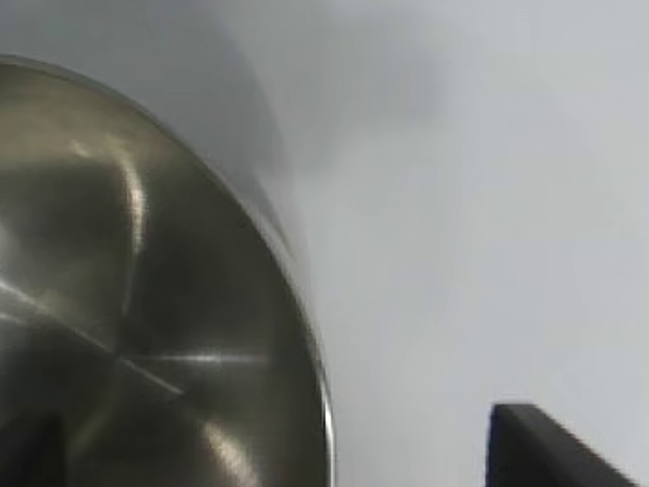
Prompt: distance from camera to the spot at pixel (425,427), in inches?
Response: 11.5 inches

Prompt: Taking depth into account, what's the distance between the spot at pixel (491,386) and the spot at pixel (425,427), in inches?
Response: 0.9 inches

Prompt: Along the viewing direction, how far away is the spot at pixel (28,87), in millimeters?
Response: 245 millimeters

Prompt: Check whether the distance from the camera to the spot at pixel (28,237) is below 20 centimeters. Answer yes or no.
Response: No

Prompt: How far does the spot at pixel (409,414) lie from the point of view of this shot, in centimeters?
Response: 29.4 centimeters

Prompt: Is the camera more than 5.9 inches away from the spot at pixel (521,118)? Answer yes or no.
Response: Yes

